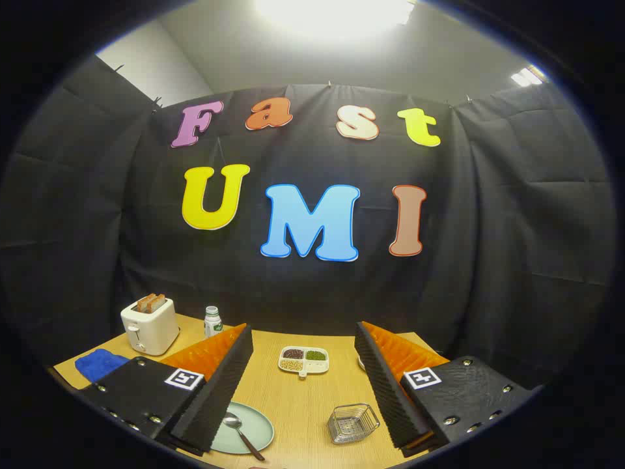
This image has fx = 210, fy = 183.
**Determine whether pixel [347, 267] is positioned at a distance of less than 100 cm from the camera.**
yes

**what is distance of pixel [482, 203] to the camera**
67.0 cm

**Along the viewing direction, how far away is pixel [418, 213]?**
71.5 cm

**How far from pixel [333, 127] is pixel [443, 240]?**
65.3 cm

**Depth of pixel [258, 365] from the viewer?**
51.8 cm

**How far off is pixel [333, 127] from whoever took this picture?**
75.2 cm

